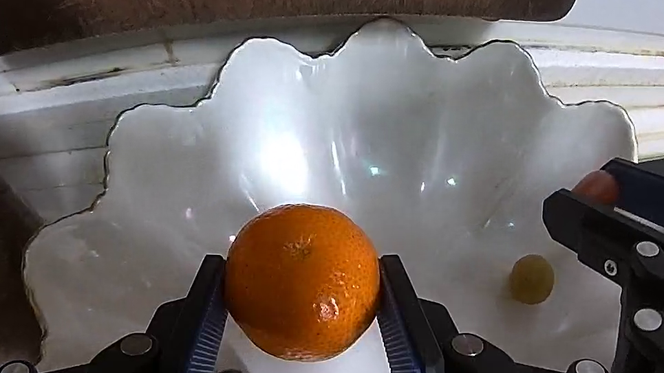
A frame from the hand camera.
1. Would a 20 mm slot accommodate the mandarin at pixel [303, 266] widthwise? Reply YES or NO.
NO.
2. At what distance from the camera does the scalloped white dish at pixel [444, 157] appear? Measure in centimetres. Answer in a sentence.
From the lens, the scalloped white dish at pixel [444, 157] is about 20.6 cm away.
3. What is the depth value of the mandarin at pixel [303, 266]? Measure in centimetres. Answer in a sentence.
From where the picture was taken, the mandarin at pixel [303, 266] is about 10.1 cm away.
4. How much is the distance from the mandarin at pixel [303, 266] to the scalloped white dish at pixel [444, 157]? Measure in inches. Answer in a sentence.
From the mandarin at pixel [303, 266] to the scalloped white dish at pixel [444, 157] it is 5.1 in.
